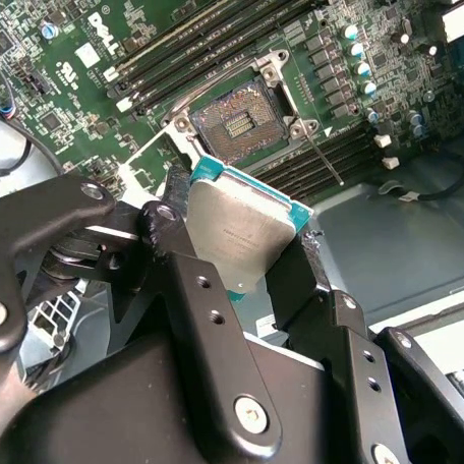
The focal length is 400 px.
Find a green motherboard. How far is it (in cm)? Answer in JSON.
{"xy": [234, 80], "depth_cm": 28.1}
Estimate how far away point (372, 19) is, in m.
0.262
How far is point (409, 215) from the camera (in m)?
0.278
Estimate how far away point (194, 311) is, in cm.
7.8
